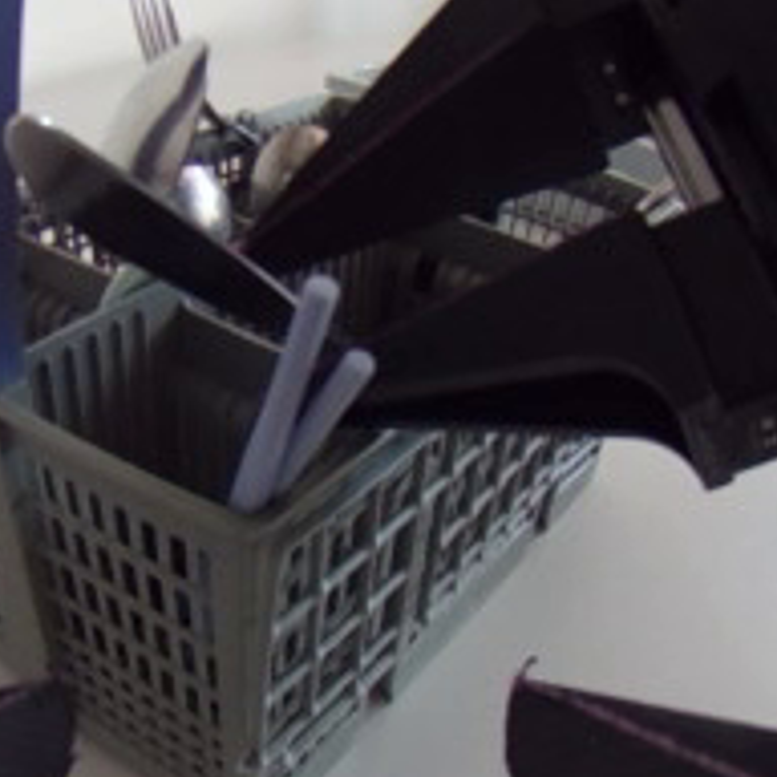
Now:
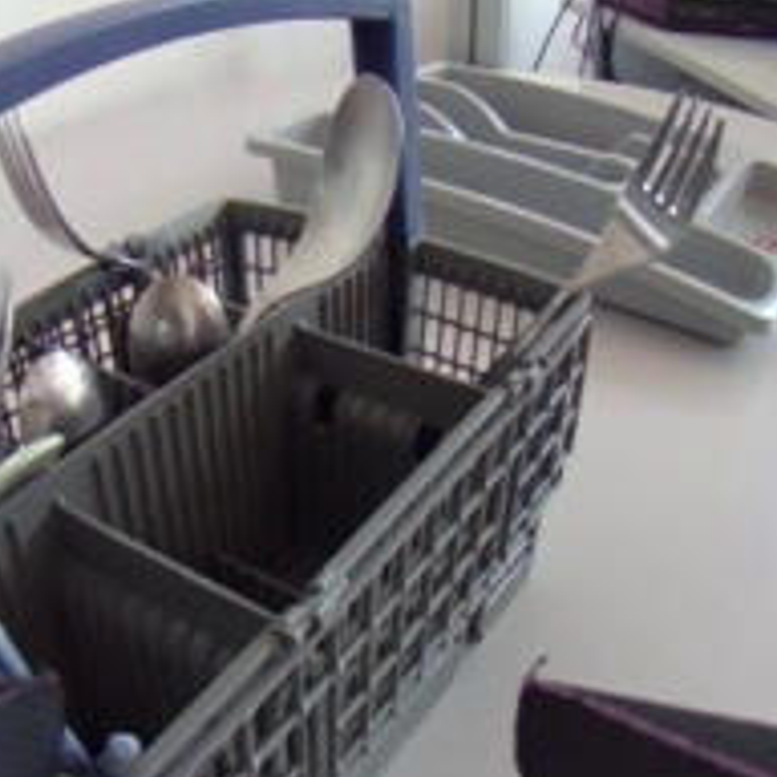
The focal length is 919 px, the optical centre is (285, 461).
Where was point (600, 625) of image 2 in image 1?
[651, 543]
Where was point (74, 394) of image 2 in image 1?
[208, 216]
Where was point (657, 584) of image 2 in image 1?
[713, 504]
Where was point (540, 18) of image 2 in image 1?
hidden
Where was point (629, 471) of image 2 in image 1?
hidden
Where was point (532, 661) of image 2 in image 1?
[594, 557]
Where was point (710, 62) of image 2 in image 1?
hidden
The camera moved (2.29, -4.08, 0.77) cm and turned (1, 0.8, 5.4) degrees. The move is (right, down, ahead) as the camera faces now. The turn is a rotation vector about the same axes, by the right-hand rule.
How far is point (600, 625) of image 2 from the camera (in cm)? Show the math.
Same point in image 1: (651, 543)
Lens distortion: too large to triangulate
Estimated depth ≈ 32.2 cm
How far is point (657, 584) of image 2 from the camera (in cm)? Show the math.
Same point in image 1: (713, 504)
Lens distortion: too large to triangulate
Estimated depth ≈ 33.6 cm
